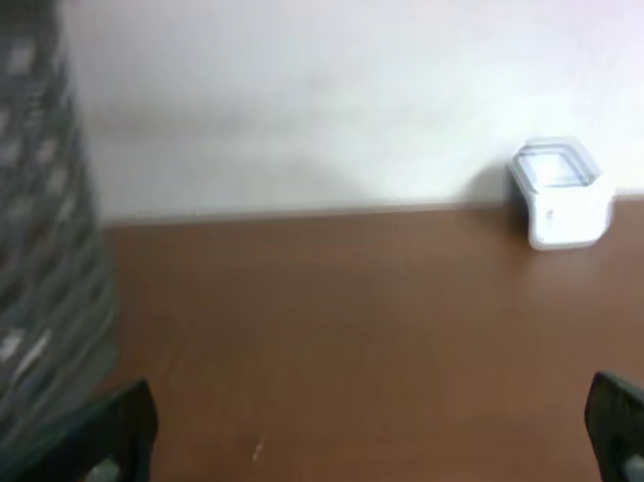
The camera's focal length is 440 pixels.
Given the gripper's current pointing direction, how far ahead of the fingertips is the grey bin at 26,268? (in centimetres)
15.0 cm
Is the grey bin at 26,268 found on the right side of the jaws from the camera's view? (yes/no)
no
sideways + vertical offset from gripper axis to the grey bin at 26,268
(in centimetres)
20.3 cm left; 5.2 cm down
